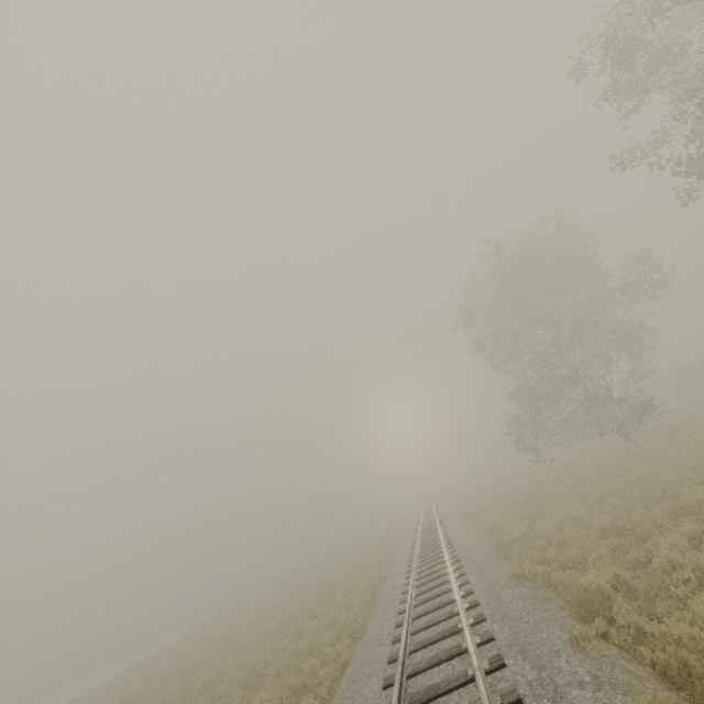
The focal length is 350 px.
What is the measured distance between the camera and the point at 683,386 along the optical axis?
34.3 meters

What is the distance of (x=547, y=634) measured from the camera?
6766 millimetres

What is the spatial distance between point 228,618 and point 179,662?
411 inches

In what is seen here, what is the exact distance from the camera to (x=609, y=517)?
38.4 ft

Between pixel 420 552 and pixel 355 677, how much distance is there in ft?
37.5

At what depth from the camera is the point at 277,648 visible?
584 inches

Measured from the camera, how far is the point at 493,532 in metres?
16.1

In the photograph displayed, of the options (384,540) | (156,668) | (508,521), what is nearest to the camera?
(508,521)

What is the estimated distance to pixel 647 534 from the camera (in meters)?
9.41

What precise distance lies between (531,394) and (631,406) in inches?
210

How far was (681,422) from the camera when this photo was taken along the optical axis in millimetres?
22828

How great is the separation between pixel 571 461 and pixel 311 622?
26.0 metres

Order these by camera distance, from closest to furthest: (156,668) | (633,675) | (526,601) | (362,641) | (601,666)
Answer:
(633,675) → (601,666) → (526,601) → (362,641) → (156,668)

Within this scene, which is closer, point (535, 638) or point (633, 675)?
point (633, 675)

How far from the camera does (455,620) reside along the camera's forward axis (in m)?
8.80

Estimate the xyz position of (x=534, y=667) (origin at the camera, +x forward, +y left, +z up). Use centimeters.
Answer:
(584, -302, -523)

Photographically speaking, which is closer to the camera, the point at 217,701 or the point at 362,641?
the point at 362,641

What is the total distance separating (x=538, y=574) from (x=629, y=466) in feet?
37.6
